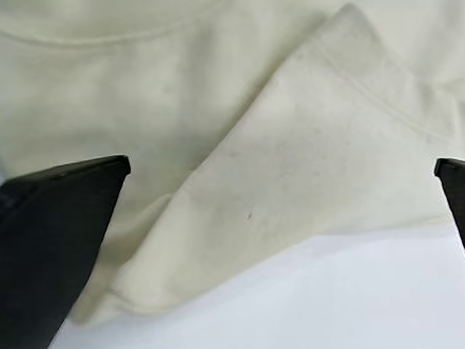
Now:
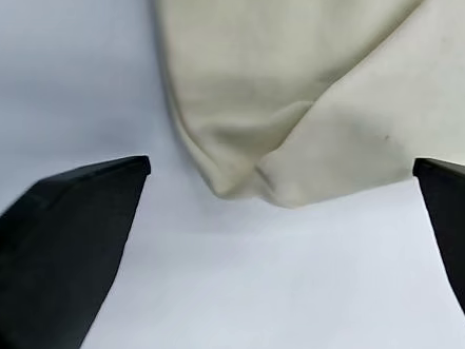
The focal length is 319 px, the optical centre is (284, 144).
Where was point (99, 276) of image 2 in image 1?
on the gripper
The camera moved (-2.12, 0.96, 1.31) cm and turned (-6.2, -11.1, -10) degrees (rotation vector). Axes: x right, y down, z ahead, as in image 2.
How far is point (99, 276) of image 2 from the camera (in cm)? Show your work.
Match in image 1: it moves with the camera, so can't triangulate
Depth by eye ≈ 7.7 cm
